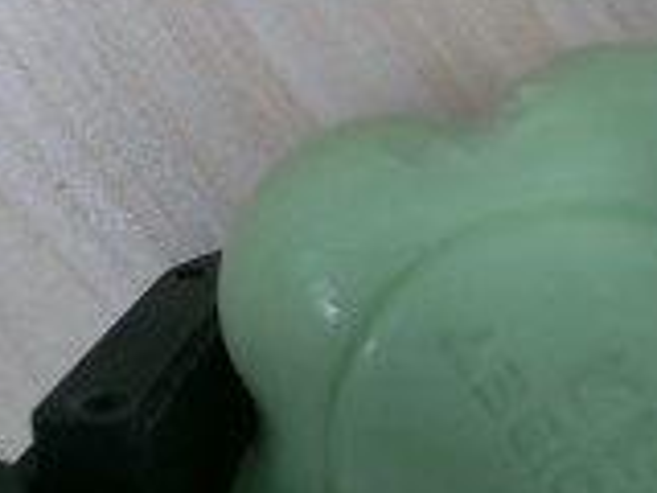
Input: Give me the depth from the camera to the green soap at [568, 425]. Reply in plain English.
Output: 0.064 meters, roughly.
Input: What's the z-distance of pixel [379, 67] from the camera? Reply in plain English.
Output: Looks like 0.103 meters.
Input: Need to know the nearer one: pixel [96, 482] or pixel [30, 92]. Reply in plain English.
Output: Pixel [96, 482] is nearer.
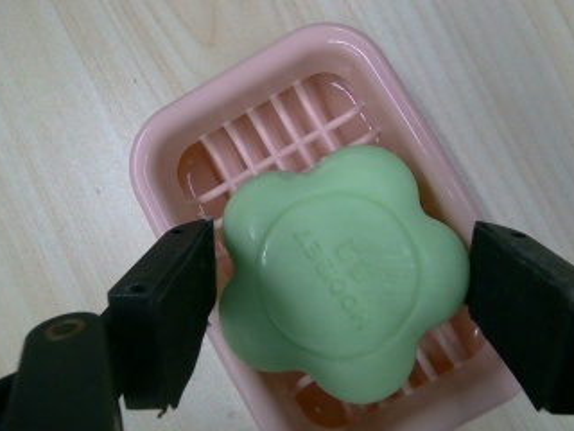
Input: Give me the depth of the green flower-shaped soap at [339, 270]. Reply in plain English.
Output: 0.091 meters, roughly.
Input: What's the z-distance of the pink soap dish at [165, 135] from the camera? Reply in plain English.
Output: Looks like 0.118 meters.
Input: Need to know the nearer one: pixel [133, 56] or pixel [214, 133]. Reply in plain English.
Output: Pixel [214, 133] is nearer.
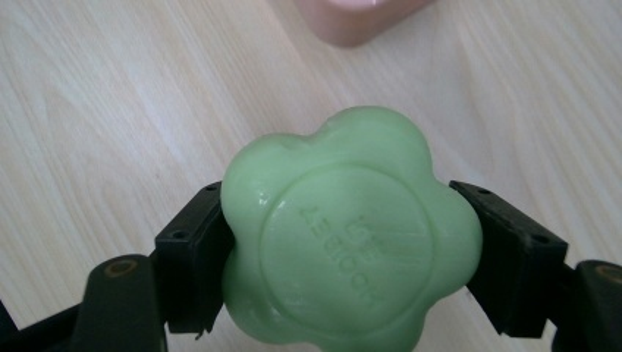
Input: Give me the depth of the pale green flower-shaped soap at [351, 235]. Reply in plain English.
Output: 0.067 meters, roughly.
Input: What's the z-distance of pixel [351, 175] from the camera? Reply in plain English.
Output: Looks like 0.067 meters.
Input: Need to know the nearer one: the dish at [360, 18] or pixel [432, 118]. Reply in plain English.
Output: The dish at [360, 18] is nearer.
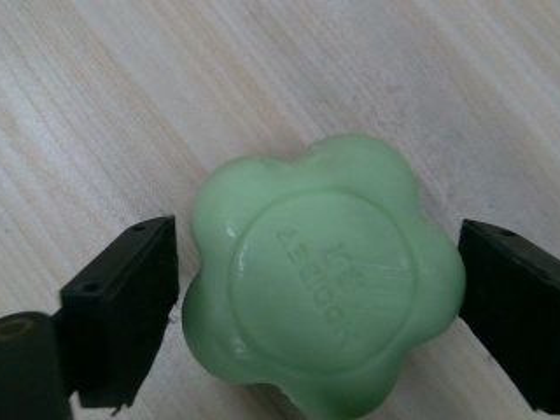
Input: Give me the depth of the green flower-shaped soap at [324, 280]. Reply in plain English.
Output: 0.079 meters, roughly.
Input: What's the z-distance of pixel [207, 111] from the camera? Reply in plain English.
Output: Looks like 0.113 meters.
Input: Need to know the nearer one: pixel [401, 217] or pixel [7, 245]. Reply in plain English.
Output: Pixel [401, 217] is nearer.
